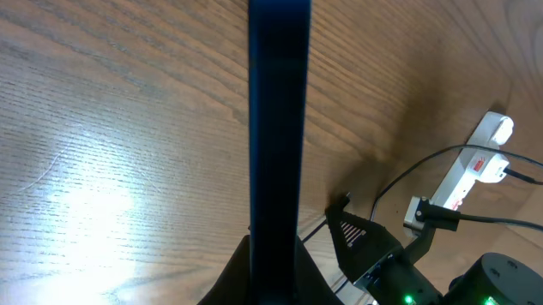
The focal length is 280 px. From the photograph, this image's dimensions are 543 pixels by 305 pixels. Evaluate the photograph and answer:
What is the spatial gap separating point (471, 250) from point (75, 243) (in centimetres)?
84.4

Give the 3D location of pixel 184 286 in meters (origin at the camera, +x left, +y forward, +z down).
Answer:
(0.104, 0.330, 0.160)

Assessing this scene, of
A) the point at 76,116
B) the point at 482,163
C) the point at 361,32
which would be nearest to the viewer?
the point at 76,116

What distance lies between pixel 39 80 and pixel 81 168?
0.235ft

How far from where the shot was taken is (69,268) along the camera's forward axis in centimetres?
25.8

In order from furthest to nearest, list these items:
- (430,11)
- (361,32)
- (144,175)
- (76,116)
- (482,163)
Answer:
(482,163), (430,11), (361,32), (144,175), (76,116)

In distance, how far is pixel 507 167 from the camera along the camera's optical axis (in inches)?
17.17

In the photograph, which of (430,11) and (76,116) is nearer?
(76,116)

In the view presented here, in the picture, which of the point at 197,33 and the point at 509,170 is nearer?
the point at 197,33

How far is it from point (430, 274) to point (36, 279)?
73.3 cm

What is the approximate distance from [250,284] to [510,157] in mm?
702

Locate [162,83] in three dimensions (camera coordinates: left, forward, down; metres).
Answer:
(0.087, 0.222, -0.055)

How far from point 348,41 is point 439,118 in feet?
0.704

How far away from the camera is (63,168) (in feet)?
0.717

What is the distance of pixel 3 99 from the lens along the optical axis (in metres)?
0.185

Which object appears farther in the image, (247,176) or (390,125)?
(390,125)

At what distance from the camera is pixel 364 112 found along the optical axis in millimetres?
330

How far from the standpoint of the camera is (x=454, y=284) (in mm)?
238

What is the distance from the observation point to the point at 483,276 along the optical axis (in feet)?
0.689

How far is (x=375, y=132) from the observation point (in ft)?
1.157

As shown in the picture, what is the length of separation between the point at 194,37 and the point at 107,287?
26.3cm

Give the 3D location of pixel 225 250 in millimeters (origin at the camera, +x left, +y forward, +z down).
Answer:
(55, 332, 117)

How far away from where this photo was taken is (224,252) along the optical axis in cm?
33.3
